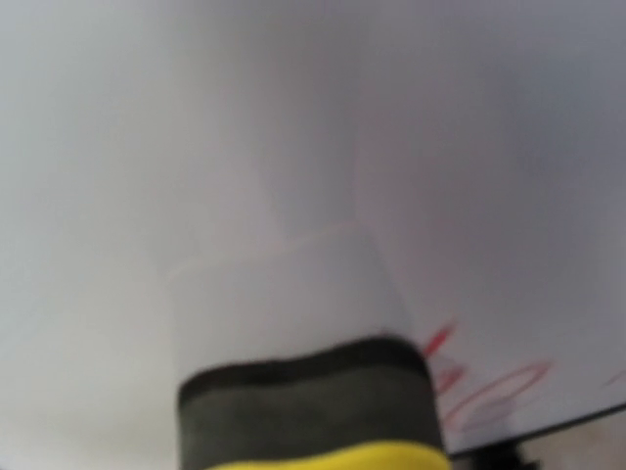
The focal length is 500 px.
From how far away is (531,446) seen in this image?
0.560 feet

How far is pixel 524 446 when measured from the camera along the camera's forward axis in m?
0.17
